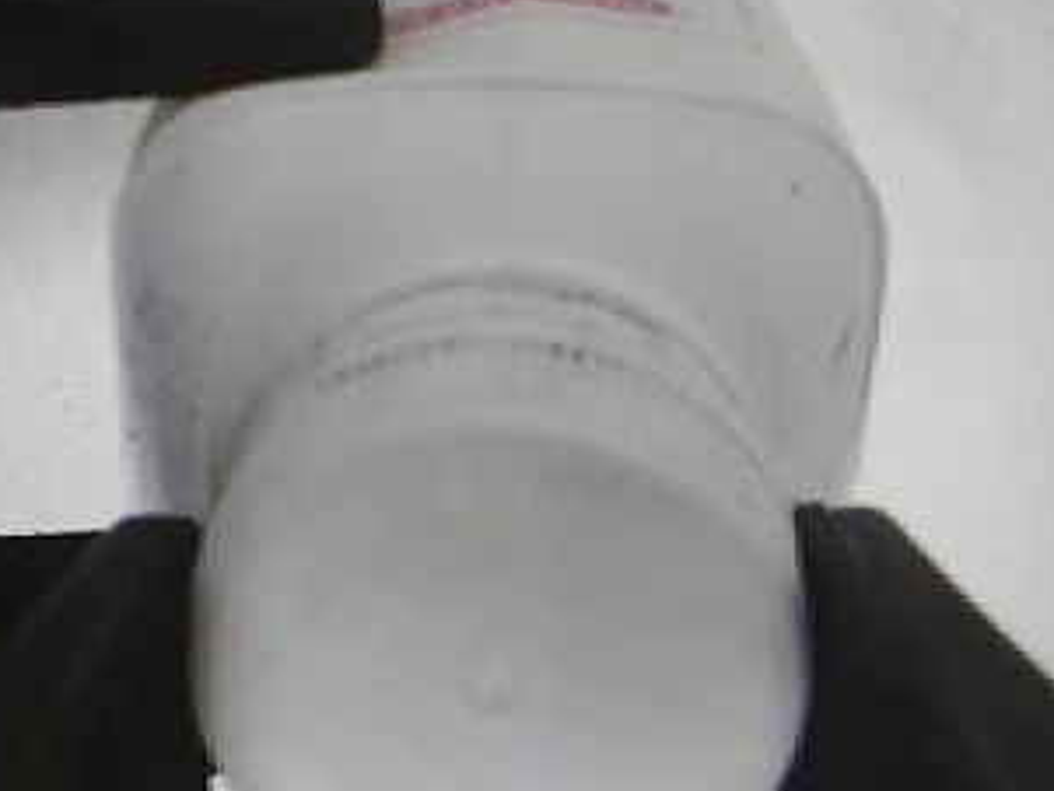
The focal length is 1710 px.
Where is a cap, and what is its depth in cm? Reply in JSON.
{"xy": [495, 677], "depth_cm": 10.2}
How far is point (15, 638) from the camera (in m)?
0.10
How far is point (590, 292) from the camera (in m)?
0.11
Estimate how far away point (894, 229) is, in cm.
21.7
